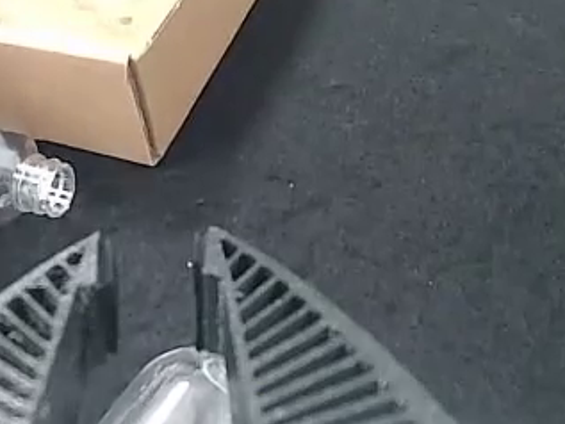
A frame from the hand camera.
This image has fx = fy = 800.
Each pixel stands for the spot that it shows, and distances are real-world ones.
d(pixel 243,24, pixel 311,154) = 3.0 in
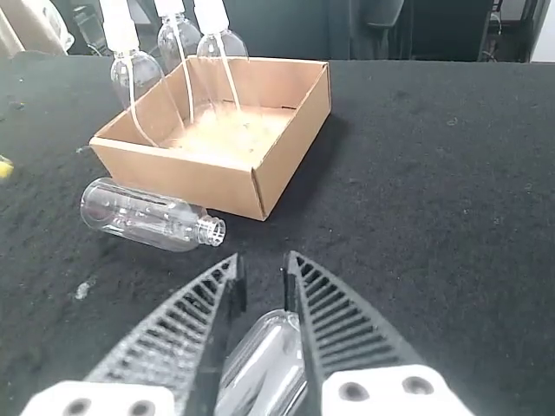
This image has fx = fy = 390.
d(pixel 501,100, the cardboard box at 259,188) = 8.9 in
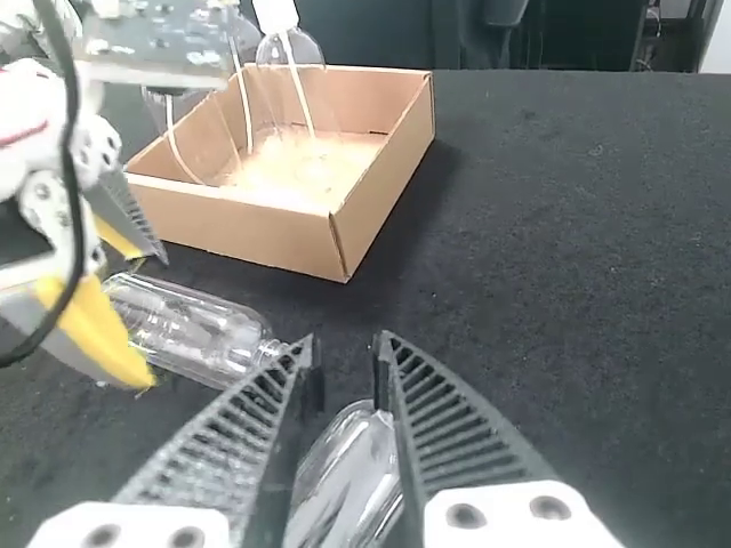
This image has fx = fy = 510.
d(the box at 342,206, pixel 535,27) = 34.8 in
